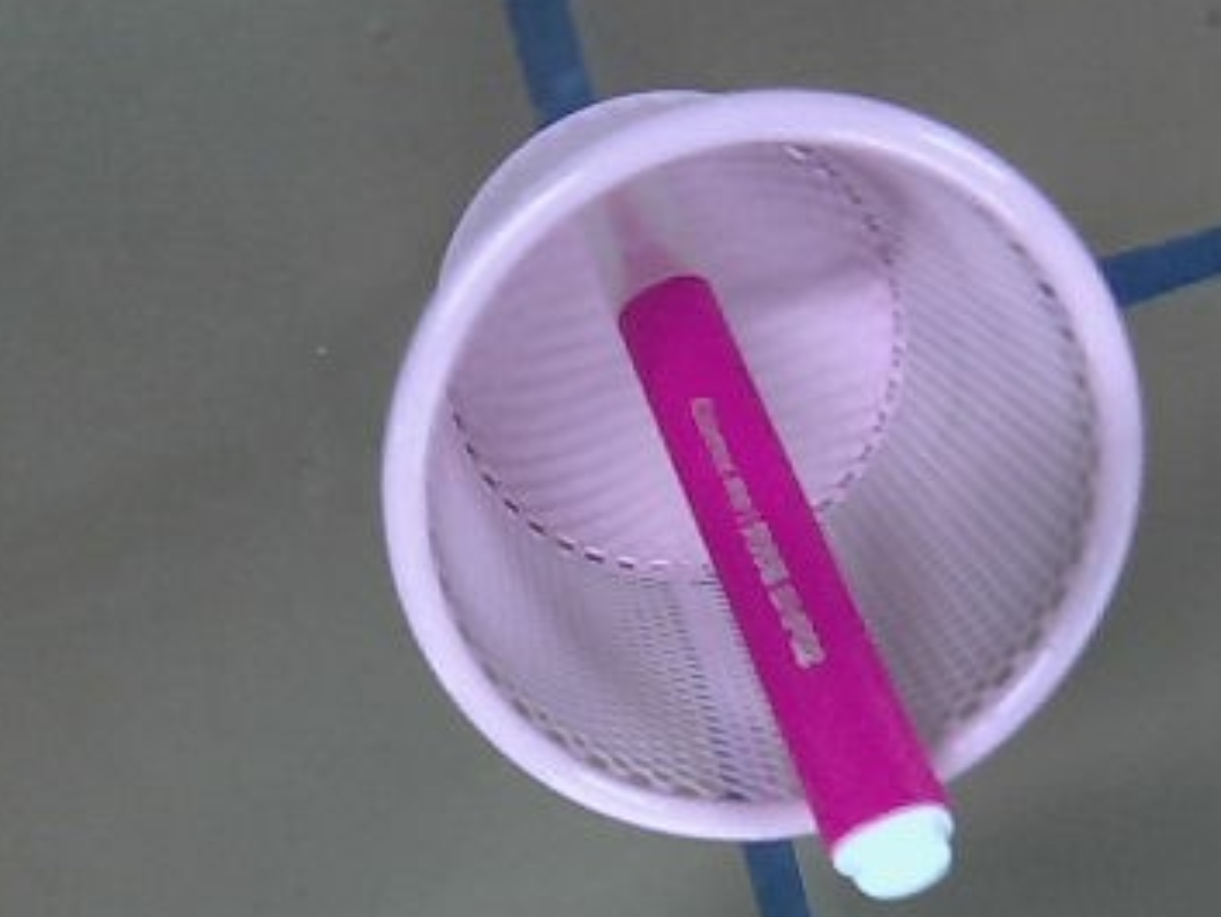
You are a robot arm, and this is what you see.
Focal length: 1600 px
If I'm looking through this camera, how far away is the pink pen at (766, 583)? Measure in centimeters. Approximately 20.6 cm.
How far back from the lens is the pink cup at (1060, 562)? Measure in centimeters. Looks like 20.3 cm.
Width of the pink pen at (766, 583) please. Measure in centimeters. Approximately 1.4 cm.
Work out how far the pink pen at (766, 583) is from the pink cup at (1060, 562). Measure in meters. Roughly 0.037 m.
